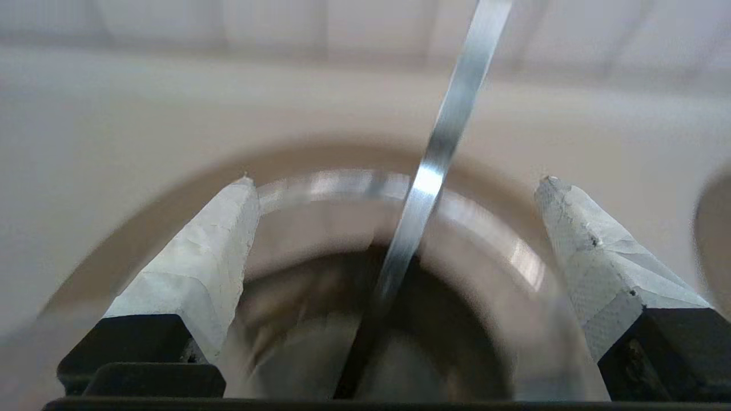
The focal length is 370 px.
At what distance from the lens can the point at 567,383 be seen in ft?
0.597

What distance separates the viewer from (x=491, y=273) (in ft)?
0.713

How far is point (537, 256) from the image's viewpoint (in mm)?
219

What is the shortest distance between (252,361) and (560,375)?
5.97 inches

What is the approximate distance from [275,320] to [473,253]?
12.0 cm

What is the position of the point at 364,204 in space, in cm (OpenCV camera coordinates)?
(-0.1, -0.4, 23.0)

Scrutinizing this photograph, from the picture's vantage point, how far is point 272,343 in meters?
0.177

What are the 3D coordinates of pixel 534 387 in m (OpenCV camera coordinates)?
(0.082, 0.086, 0.180)

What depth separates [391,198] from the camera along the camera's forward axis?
0.235 meters

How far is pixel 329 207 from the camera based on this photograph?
22.7cm

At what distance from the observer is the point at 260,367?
0.171 meters

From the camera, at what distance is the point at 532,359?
0.621 feet

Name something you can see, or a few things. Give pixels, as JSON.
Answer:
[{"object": "stem", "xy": [439, 154]}]
